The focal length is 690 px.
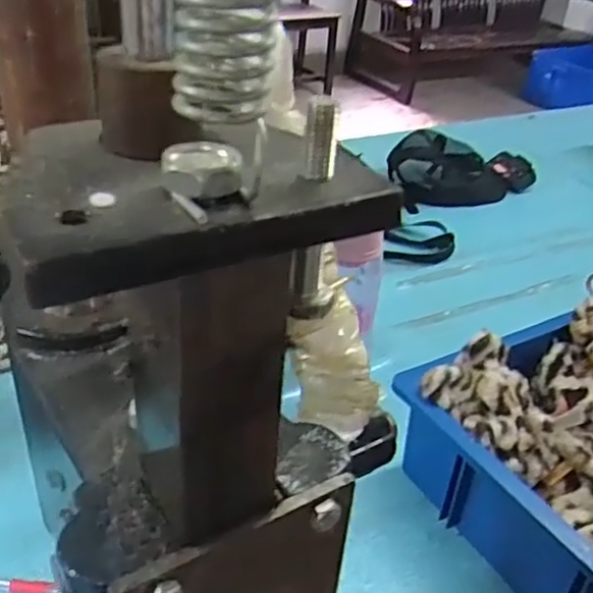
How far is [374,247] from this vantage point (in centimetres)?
69.8

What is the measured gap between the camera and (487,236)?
1.218 m

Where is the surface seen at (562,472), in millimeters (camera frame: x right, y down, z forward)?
(247, 163, 642)

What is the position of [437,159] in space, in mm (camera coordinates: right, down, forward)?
(273, -265, 1357)

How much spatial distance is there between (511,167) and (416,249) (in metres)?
0.394

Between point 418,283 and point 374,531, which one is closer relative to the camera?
point 374,531

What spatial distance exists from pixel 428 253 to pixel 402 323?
0.663ft

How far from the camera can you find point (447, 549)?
618mm

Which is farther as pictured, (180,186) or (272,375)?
(272,375)

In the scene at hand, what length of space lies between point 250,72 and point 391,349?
2.584 feet

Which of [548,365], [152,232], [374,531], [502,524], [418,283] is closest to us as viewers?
[152,232]

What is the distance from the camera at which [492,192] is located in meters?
1.362

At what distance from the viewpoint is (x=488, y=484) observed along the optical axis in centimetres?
57.8

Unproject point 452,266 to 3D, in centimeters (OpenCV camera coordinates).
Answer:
(23.9, -4.6, 106.8)

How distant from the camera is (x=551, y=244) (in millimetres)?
1253

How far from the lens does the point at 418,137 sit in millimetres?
1370

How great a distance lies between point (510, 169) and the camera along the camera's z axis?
137.8cm

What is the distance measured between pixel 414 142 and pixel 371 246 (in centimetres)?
71.9

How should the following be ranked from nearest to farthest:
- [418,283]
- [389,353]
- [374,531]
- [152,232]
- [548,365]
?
[152,232]
[374,531]
[548,365]
[389,353]
[418,283]

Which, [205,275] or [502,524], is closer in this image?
[205,275]

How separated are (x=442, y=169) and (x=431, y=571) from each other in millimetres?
899

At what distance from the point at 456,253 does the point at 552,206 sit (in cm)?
35.4

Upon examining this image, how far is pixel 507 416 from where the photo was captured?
1.984 feet
